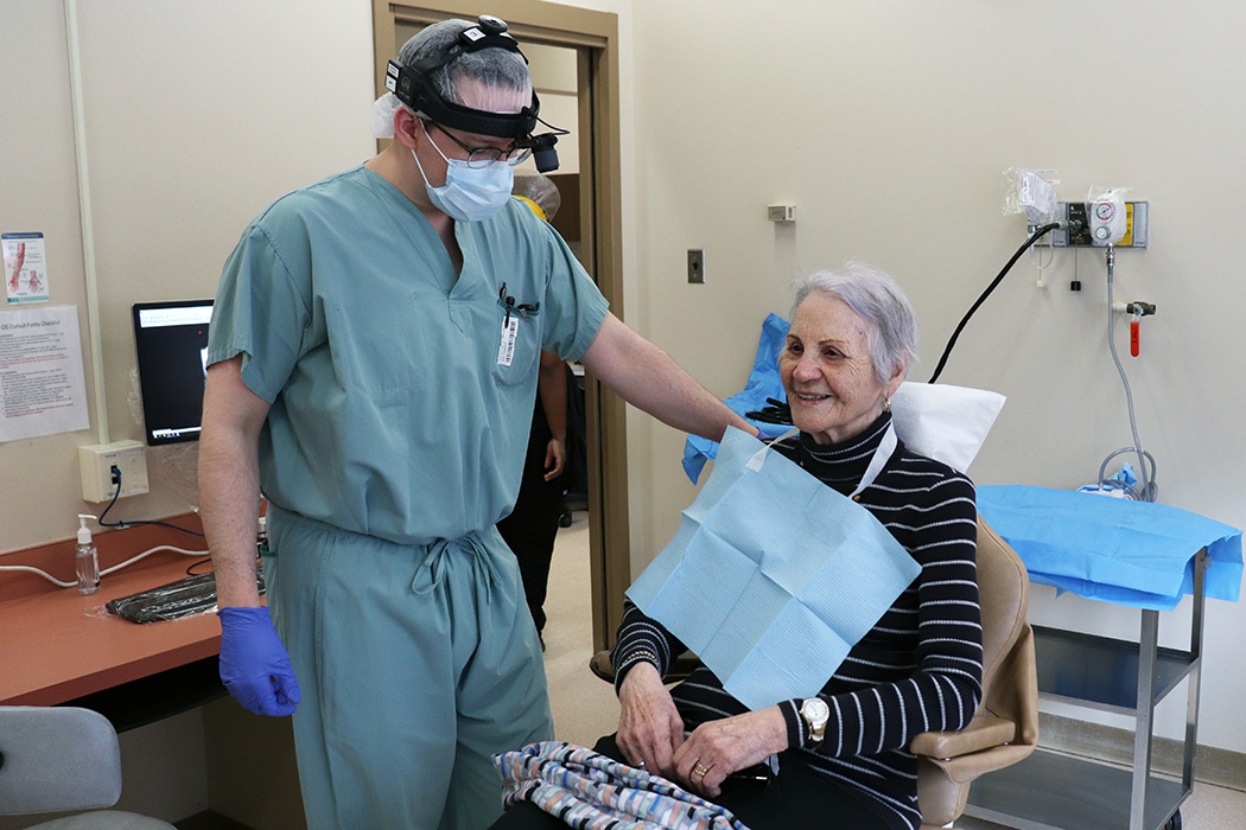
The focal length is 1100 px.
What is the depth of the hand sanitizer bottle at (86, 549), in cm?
225.2
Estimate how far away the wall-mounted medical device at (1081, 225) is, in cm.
274.4
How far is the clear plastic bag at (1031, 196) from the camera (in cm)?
281.1
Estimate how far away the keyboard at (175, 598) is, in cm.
216.2
